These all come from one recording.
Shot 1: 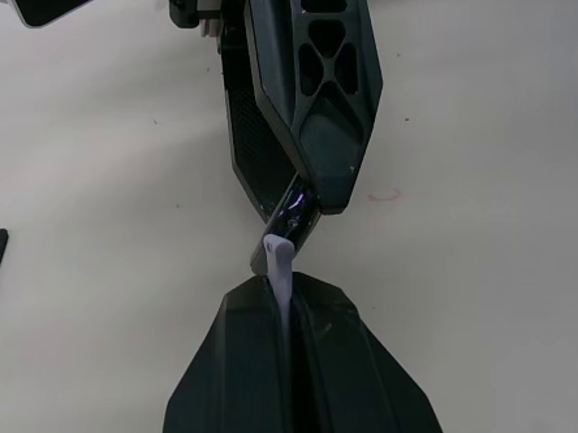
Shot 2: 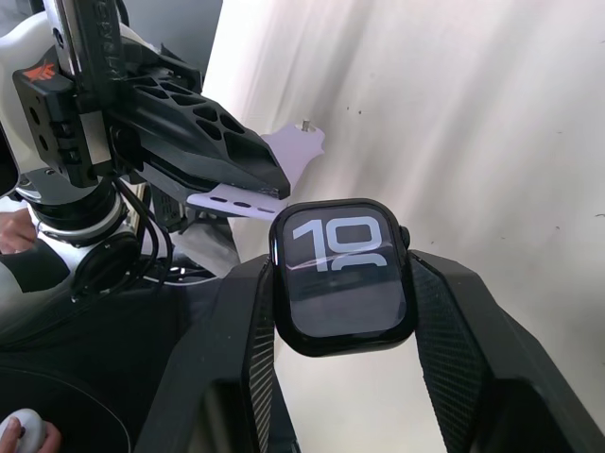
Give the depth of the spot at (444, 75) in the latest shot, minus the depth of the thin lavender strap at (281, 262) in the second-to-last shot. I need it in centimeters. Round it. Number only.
7

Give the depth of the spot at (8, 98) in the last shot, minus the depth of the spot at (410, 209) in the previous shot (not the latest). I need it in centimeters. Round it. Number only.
-6

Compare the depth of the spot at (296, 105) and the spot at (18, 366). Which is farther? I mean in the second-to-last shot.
spot at (18, 366)

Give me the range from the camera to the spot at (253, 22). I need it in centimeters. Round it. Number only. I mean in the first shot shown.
11

